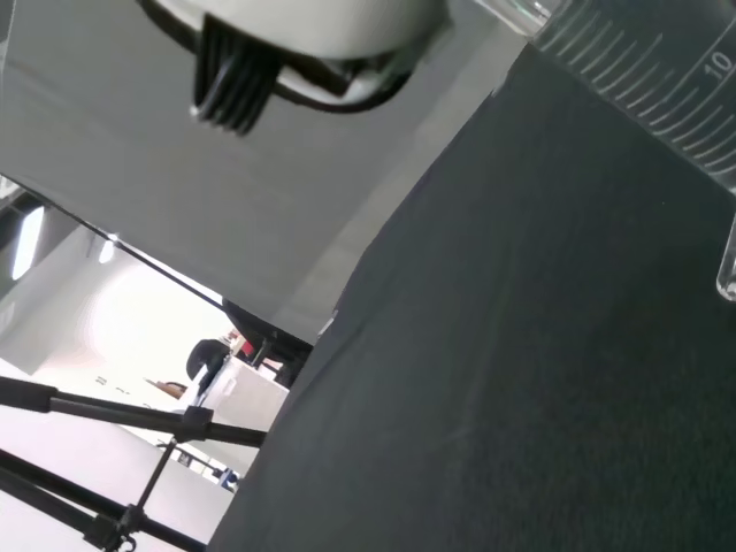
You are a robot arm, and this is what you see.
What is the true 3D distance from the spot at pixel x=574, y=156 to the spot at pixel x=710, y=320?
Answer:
7.6 inches
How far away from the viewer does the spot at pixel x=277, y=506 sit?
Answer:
19.2 inches
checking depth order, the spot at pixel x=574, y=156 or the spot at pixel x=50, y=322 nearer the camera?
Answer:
The spot at pixel x=574, y=156
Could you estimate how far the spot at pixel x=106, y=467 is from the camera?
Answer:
86.4 inches
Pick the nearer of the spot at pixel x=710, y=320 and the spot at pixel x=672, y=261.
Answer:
The spot at pixel x=710, y=320
